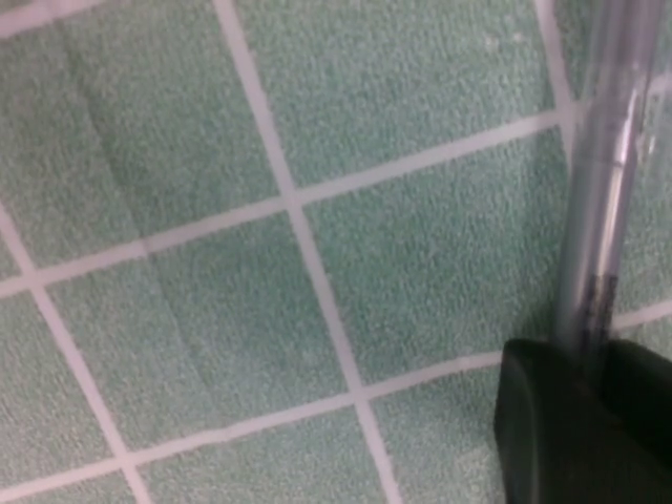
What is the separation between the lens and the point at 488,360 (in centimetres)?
11.7

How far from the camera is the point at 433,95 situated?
10.4 cm

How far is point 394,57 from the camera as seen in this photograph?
10.3cm

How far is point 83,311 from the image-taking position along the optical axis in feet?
0.373

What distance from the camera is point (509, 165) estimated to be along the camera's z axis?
0.108 m

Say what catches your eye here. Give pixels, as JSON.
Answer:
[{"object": "translucent pen", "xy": [607, 190]}]

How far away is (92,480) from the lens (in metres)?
0.124

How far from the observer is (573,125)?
0.350 ft

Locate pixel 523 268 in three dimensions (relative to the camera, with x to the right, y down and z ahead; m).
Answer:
(0.034, 0.001, 0.112)

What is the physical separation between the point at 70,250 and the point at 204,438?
0.140 ft

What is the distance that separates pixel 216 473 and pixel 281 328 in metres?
0.033

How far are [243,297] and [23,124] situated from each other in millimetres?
46

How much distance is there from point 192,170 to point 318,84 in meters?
0.026

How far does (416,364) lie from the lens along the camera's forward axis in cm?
11.7

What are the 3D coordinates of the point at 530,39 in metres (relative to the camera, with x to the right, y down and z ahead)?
(0.032, -0.035, 0.103)
